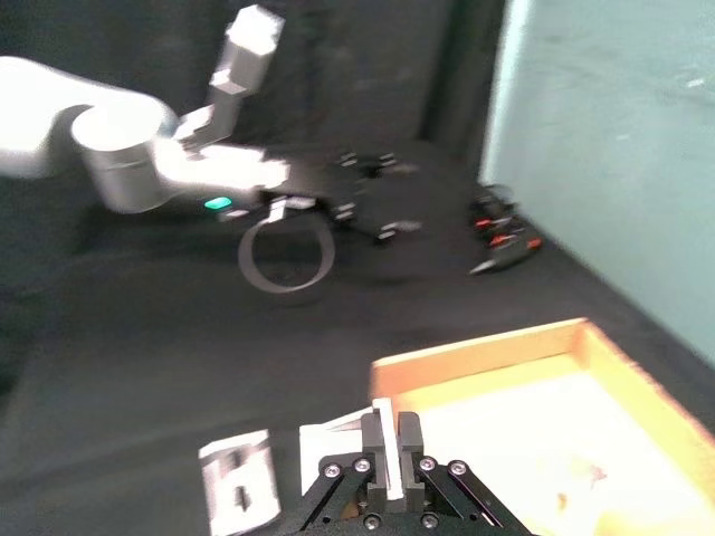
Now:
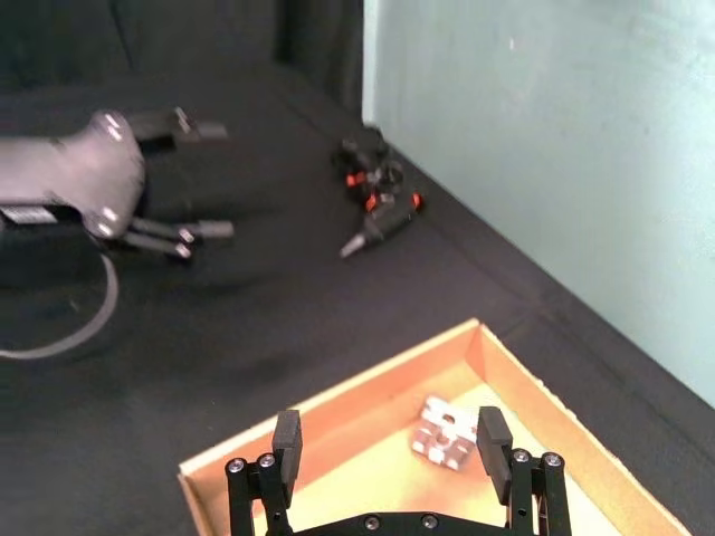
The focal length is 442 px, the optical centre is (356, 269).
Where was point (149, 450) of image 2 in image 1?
[340, 364]
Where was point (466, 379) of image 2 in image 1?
[567, 366]
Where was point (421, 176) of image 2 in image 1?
[535, 230]
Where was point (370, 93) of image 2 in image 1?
[488, 172]
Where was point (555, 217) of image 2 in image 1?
[659, 288]
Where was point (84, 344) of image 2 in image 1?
[295, 299]
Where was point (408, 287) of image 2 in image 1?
[523, 302]
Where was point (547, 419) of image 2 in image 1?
[634, 393]
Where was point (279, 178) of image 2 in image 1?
[424, 218]
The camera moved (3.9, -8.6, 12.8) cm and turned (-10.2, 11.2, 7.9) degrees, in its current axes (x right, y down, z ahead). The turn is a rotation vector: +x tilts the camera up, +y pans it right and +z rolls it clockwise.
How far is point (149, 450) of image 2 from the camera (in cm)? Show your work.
Match in image 1: (340, 364)
Lens distortion: small
Corrected for the turn = (340, 364) rotated by (10.2, -11.2, -7.9) degrees = (261, 292)
Parallax in y = 292 - 450 = -158 px
Pixels from centre = 292 - 269 = 23 px
Depth = (focal length × move down - pixels from centre × move ahead) / parallax = (442 × (-8.6) - 23 × 12.8) / (-158) = (-3801.2 - 294.4) / (-158) = -4095.6 / (-158) = 25.9 cm
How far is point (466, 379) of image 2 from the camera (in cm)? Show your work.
Match in image 1: (567, 366)
Lens distortion: small
Corrected for the turn = (567, 366) rotated by (10.2, -11.2, -7.9) degrees = (471, 260)
Parallax in y = 260 - 379 = -119 px
Pixels from centre = 260 - 269 = -9 px
Depth = (focal length × move down - pixels from centre × move ahead) / parallax = (442 × (-8.6) - (-9) × 12.8) / (-119) = (-3801.2 - (-115.2)) / (-119) = -3686 / (-119) = 31.0 cm
